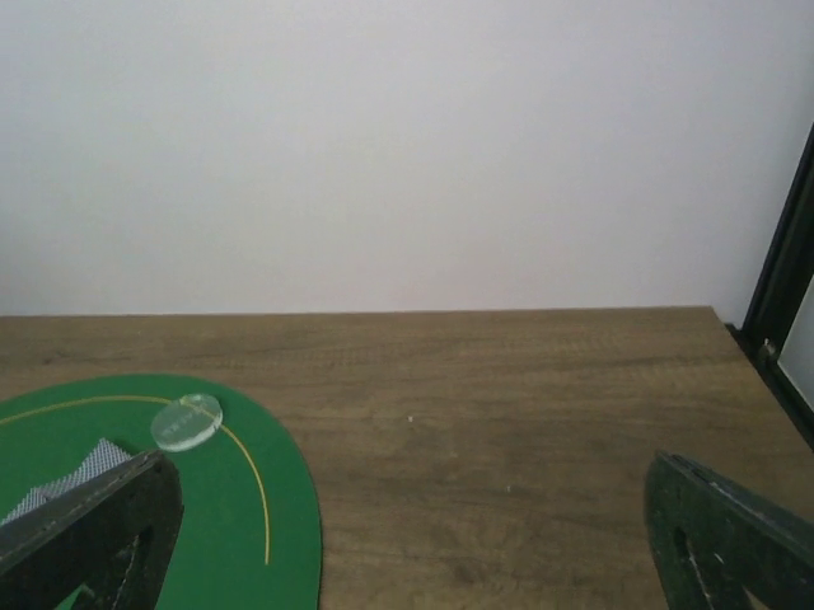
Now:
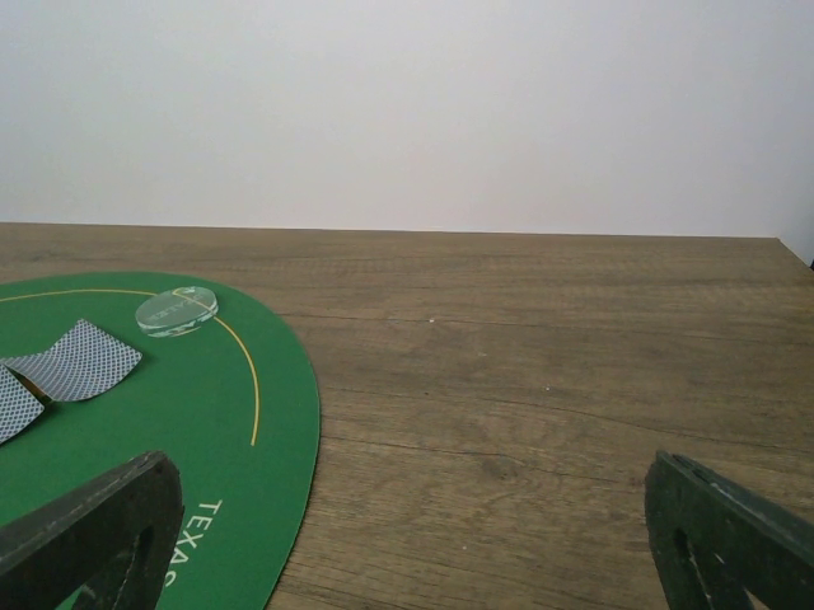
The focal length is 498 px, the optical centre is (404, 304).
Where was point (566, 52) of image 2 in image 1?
[514, 165]
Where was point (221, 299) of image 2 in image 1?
[225, 404]
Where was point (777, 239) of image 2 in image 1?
[710, 307]
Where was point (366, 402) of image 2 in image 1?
[358, 511]
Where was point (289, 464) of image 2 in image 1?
[298, 580]
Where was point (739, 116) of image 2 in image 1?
[668, 212]
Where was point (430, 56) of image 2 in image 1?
[394, 171]
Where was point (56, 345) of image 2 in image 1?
[82, 468]
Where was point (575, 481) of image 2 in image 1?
[529, 582]
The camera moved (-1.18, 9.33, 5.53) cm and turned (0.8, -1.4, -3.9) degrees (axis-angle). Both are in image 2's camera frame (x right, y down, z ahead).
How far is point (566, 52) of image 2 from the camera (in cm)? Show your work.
In image 1: (514, 165)
Lens distortion: small
Without the rotation = (514, 165) rotated by (-0.8, 1.4, 3.9) degrees = (535, 180)
Disparity in y = 180 − 52 = 128 px
Pixels from centre = 180 − 304 = -124 px
Depth = (focal length × move down − pixels from centre × move ahead) / disparity = (498 × 9.33 − (-124) × 5.53) / 128 = (4646.34 − (-685.72)) / 128 = 5332.06 / 128 = 41.7 cm
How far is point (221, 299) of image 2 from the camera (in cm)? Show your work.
In image 1: (225, 404)
Lens distortion: small
Without the rotation = (225, 404) rotated by (-0.8, 1.4, 3.9) degrees = (232, 398)
Disparity in y = 398 − 299 = 99 px
Pixels from centre = 398 − 304 = 94 px
Depth = (focal length × move down − pixels from centre × move ahead) / disparity = (498 × 9.33 − 94 × 5.53) / 99 = (4646.34 − 519.82) / 99 = 4126.52 / 99 = 41.7 cm
